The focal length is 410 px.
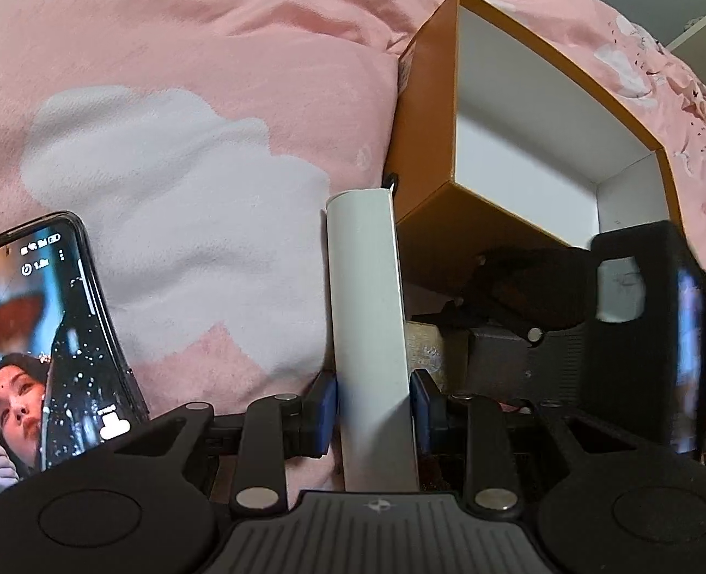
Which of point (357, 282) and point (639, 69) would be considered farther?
point (639, 69)

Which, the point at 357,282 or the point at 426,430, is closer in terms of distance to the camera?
the point at 426,430

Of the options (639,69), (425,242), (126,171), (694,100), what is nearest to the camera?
(126,171)

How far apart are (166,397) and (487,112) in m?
0.355

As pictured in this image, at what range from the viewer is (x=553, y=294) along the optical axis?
152 mm

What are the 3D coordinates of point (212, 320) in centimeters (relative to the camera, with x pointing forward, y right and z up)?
(13.9, -5.0, -1.2)

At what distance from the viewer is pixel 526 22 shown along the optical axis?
460 mm

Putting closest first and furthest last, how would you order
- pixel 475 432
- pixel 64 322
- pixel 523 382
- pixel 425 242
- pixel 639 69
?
1. pixel 475 432
2. pixel 64 322
3. pixel 523 382
4. pixel 425 242
5. pixel 639 69

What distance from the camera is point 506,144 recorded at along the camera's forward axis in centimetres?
37.5

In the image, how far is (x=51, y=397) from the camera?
9.5 cm

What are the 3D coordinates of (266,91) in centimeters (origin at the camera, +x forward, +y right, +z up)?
(19.8, -4.8, 10.4)

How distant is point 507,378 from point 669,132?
0.865m

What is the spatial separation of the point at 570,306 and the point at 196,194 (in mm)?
150

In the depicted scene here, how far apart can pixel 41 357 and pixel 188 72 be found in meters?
0.150

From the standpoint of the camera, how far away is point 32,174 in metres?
0.105

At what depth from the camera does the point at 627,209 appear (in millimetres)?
363

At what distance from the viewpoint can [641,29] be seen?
81.1cm

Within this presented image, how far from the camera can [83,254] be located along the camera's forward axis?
0.368 feet

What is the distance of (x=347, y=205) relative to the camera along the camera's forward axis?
5.82 inches

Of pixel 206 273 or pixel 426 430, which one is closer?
pixel 426 430

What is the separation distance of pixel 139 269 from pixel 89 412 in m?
0.050

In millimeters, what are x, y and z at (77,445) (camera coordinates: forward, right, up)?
(95, -83, -47)

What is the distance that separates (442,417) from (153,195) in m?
0.122
